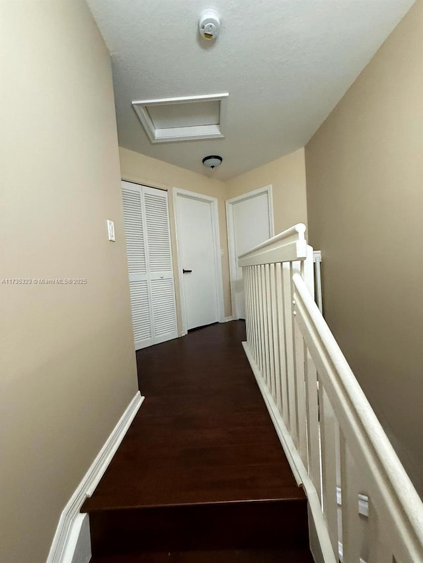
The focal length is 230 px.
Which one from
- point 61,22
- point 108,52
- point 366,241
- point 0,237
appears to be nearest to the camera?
point 0,237

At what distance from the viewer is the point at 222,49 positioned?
1.46m

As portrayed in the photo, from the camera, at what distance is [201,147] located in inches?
102

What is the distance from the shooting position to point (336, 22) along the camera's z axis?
1341mm

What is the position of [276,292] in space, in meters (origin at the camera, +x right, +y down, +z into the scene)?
(0.33, 0.05, 1.17)

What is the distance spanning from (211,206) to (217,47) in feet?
6.85

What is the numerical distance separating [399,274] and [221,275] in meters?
2.33

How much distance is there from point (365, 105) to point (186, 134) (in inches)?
60.2

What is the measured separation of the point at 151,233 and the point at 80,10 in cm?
183

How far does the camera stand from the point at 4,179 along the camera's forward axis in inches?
25.2

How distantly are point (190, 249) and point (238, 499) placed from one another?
2.74 metres

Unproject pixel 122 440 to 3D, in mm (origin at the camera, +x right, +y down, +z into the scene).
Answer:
(-460, 825, 1197)

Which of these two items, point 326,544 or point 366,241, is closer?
point 326,544

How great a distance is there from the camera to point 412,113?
1356 mm

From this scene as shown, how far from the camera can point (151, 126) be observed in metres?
2.18

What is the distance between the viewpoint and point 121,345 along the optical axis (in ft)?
4.46

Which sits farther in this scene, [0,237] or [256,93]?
[256,93]

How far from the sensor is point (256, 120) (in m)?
2.19

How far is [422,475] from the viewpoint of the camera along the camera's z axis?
54.8 inches

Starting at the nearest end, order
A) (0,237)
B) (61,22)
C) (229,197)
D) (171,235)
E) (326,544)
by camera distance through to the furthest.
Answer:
(0,237), (326,544), (61,22), (171,235), (229,197)

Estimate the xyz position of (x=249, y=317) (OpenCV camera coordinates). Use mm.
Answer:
(346, 331, 2104)

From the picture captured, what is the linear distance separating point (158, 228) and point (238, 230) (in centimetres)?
133

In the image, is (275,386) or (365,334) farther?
(365,334)
